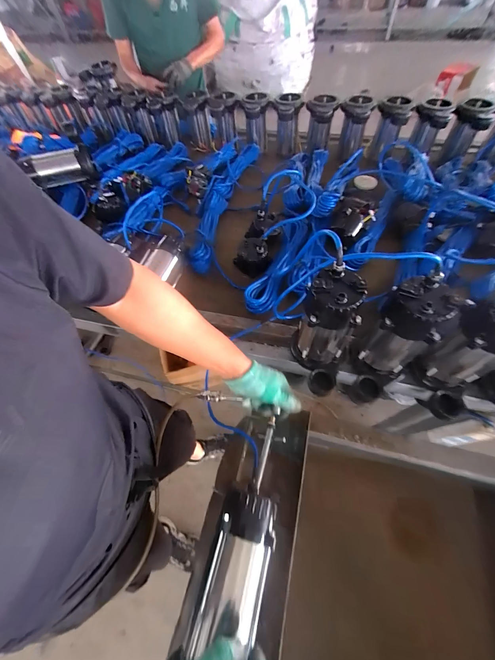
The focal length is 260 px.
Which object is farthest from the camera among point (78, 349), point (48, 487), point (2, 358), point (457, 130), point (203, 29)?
point (203, 29)

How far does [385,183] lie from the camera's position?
0.855 meters

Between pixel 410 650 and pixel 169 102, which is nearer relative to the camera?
pixel 410 650

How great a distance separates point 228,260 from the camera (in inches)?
30.39

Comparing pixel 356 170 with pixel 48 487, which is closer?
pixel 48 487

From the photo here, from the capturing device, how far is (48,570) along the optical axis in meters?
0.221

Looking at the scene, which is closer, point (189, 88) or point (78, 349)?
point (78, 349)

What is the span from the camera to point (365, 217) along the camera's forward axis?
2.418ft

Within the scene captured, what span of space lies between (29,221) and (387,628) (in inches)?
40.14

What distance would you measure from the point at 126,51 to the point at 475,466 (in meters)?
1.894

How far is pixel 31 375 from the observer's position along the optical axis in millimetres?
198

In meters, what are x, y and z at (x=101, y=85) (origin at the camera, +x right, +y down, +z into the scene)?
(-0.619, -1.039, 1.092)

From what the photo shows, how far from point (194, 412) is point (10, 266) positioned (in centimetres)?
119.5

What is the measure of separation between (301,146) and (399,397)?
126.0 centimetres

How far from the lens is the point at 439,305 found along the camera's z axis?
0.404 m

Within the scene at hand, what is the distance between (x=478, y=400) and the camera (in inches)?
21.05

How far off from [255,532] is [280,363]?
1.081 ft

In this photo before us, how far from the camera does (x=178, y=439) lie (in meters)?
0.664

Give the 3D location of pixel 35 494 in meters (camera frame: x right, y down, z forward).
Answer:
(-0.166, 0.129, 0.201)

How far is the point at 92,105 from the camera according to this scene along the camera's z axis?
1.168 m

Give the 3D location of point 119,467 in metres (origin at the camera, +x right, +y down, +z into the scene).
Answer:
(-0.171, 0.183, 0.343)

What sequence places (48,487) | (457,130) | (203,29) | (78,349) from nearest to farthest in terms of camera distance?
(48,487) < (78,349) < (457,130) < (203,29)

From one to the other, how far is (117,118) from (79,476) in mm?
1514
